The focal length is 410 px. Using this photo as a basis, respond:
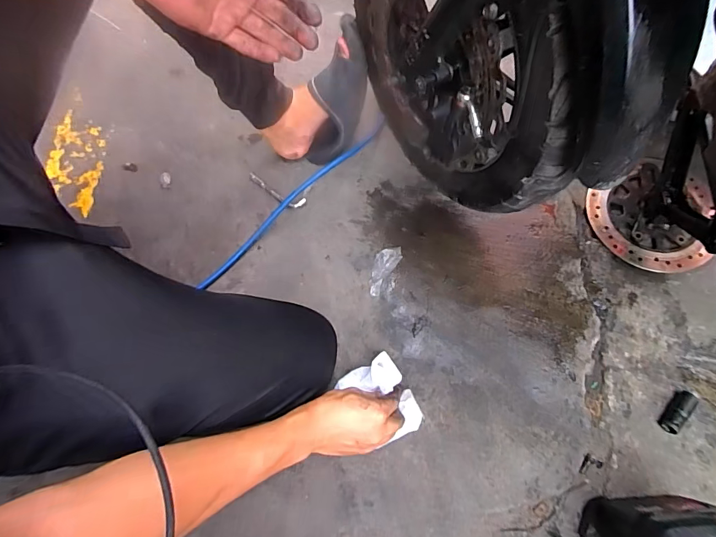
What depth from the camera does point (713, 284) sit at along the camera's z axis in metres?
0.590

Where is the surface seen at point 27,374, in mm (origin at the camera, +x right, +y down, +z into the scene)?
(-273, 88, 358)

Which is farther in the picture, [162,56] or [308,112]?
[162,56]

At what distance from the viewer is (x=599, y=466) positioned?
20.89 inches

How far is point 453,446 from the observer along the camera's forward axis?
0.550 m

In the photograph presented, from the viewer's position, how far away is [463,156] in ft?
1.620

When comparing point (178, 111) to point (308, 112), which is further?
point (178, 111)

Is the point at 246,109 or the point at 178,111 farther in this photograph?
the point at 178,111

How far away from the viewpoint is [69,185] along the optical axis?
0.761 m

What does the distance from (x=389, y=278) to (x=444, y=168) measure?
193mm

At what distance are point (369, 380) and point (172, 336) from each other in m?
0.260

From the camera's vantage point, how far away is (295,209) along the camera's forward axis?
2.335 feet

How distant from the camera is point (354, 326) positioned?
621 mm

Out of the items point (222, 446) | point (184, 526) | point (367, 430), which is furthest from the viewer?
point (367, 430)

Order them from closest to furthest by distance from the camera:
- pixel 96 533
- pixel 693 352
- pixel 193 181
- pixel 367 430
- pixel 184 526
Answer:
1. pixel 96 533
2. pixel 184 526
3. pixel 367 430
4. pixel 693 352
5. pixel 193 181

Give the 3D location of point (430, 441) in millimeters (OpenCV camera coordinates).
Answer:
(102, 238, 557)

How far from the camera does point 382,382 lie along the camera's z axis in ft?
1.849

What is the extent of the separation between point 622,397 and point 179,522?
0.562 metres

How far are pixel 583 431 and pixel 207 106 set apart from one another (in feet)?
2.840

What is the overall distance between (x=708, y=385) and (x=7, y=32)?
3.048 ft

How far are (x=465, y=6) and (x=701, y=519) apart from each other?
55.0cm

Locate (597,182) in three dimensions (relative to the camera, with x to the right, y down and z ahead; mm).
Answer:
(228, -81, 373)

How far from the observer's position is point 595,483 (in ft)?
1.720
